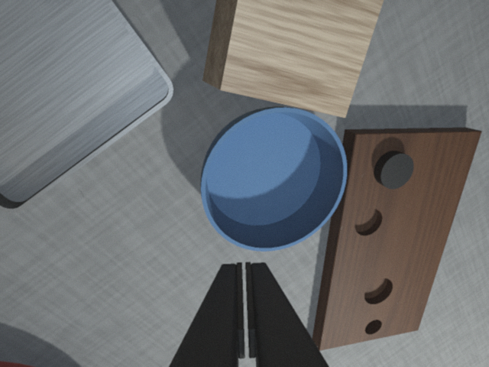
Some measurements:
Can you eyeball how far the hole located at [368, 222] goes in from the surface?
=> 0.2 inches
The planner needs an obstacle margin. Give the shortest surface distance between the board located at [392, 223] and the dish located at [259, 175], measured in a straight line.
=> 0.4 inches
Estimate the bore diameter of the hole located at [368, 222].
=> 0.8 inches
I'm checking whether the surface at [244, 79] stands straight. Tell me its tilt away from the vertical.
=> 90 degrees
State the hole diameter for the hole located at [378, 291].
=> 1.0 inches
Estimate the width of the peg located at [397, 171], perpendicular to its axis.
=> 0.9 inches
